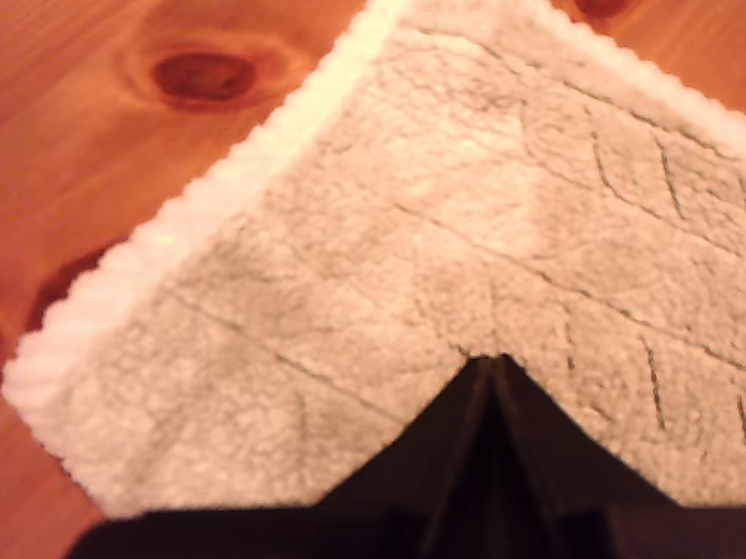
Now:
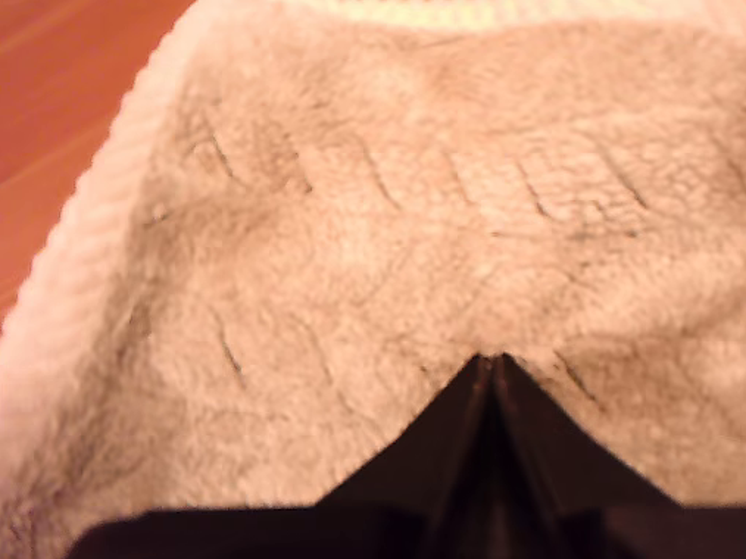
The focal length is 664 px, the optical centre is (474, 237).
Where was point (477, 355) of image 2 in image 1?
moved
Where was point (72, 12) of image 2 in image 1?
out of view
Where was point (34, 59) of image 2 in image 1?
out of view
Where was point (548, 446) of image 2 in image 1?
on the gripper
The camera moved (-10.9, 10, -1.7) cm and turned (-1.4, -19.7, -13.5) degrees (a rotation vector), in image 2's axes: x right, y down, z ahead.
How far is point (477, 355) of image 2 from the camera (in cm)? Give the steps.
In image 1: it moved, so can't triangulate
Depth ≈ 13.4 cm
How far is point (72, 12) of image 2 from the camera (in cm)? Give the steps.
In image 1: out of view, so can't triangulate
Depth ≈ 19.9 cm
